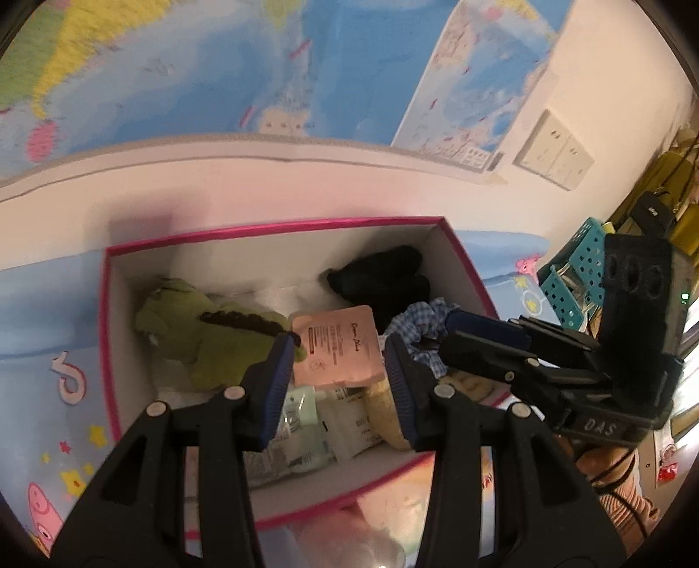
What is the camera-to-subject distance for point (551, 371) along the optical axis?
89 mm

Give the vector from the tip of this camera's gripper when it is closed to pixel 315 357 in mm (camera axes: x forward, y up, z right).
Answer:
(74, -30, -18)

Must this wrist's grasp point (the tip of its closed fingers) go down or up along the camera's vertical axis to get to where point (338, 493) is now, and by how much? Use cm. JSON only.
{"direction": "down", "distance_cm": 8.5}

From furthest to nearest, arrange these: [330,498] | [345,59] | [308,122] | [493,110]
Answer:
[493,110] > [308,122] > [345,59] > [330,498]

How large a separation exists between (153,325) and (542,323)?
0.914ft

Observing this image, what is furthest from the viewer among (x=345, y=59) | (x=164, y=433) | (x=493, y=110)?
(x=493, y=110)

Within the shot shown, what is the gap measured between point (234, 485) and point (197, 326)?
0.454ft

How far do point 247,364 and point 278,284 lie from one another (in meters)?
0.097

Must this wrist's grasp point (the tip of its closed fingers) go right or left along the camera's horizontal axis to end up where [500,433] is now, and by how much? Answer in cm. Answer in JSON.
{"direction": "right", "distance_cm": 5.0}

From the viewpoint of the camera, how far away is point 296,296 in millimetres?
253

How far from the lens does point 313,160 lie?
19.1 cm

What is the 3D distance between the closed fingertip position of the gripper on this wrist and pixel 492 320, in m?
0.100

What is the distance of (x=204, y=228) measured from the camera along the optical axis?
20.7 centimetres

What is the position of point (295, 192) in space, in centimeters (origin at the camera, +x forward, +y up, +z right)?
(21.2, 6.8, -3.6)

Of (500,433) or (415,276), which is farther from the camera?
(415,276)

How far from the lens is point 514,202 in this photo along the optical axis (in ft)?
1.063

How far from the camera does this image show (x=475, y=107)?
18.1 cm

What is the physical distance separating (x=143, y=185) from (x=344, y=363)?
20.7 centimetres

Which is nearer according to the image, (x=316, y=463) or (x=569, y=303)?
(x=316, y=463)

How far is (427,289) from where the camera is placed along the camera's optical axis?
257 millimetres

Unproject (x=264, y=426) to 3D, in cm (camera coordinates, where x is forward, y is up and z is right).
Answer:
(7.0, -4.5, -2.2)

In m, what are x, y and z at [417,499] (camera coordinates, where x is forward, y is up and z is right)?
(0.135, -0.159, 0.055)

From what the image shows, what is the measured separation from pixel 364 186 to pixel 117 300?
0.216 metres

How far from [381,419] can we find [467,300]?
13.1 cm

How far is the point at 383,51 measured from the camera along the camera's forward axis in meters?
0.128

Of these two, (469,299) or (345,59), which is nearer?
(345,59)

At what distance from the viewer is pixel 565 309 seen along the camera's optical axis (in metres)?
0.627
